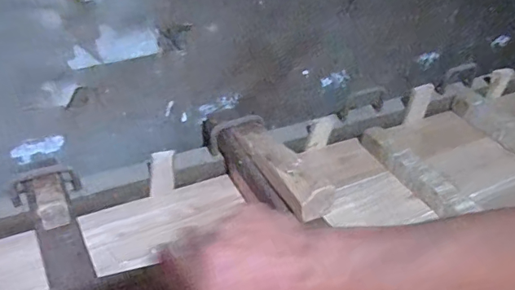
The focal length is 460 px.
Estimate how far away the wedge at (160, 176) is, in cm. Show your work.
Endpoints: (162, 151), (162, 195)
Real span ≈ 8.2 cm
Apparent span = 195 - 151 = 44 px
Depth = focal length × real span / apparent span = 460 × 8.2 / 44 = 85.7 cm
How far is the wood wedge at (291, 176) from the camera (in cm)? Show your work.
Endpoints: (250, 131), (319, 217)
Real span ≈ 18.5 cm
Apparent span = √((319 - 250)² + (217 - 131)²) = 110 px
Depth = focal length × real span / apparent span = 460 × 18.5 / 110 = 77.4 cm
